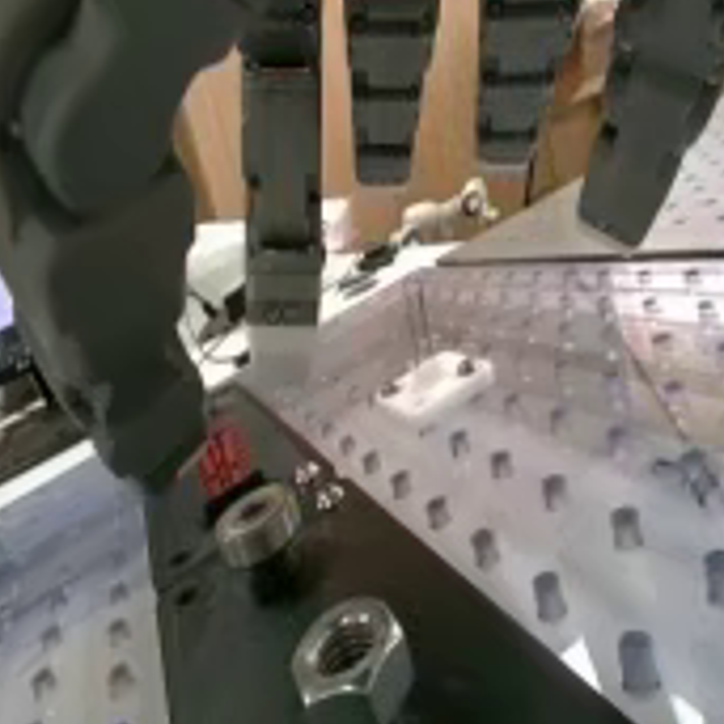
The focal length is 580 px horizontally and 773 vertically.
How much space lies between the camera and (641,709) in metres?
0.10

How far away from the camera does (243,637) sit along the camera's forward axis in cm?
14.3

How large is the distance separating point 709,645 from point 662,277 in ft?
0.57

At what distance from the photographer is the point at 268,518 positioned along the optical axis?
151 mm

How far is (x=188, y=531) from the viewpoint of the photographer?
0.685 ft

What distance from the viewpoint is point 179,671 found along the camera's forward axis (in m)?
0.14

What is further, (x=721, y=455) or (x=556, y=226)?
(x=556, y=226)

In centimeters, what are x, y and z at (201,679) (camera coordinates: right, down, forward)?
(-3.8, 5.7, 13.5)

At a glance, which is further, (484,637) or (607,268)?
(607,268)

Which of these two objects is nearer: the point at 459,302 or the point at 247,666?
the point at 247,666

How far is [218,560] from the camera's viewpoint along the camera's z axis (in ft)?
0.59

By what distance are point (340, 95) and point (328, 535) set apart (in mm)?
2698

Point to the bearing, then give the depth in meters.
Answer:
(260,527), 0.149 meters

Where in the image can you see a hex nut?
(349,671)

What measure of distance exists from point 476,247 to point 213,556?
0.33 m

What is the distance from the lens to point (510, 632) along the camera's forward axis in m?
0.11

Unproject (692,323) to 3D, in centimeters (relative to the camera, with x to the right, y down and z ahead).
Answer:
(11.6, -1.0, 20.3)

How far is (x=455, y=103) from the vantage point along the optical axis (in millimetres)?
3032

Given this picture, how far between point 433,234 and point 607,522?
2.82 metres
